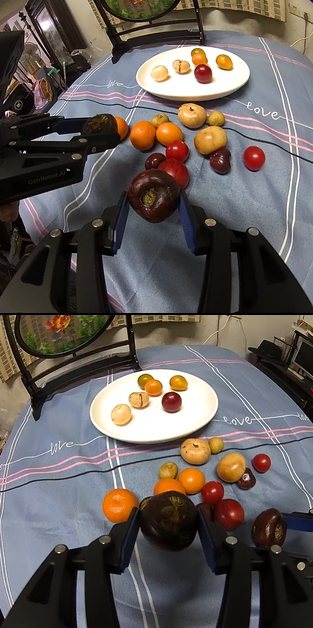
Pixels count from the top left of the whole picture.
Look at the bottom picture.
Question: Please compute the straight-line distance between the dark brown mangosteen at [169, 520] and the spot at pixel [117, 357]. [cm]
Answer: They're about 47.7cm apart.

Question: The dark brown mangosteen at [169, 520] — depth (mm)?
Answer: I'd say 101mm.

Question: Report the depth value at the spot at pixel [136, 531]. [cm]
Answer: That's 10.4cm.

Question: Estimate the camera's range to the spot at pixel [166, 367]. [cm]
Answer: Around 38.7cm.

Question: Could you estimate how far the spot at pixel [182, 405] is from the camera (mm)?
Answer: Depth: 296mm.

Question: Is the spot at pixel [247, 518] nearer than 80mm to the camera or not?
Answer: No.

